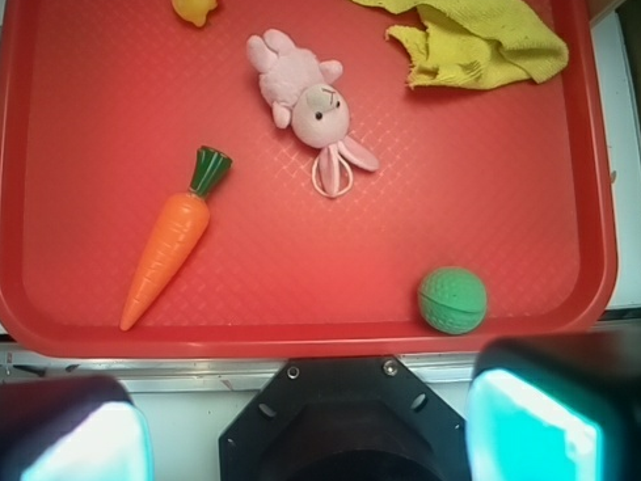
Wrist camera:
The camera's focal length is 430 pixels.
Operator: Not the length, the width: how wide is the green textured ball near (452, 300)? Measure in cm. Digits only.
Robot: 4.1
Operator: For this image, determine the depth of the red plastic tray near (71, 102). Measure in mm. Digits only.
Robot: 293
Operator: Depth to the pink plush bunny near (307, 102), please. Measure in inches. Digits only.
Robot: 10.4
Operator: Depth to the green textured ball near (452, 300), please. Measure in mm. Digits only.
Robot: 264
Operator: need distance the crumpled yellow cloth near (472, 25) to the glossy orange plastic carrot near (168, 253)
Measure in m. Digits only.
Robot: 0.257
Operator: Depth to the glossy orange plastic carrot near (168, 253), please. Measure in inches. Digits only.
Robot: 10.6
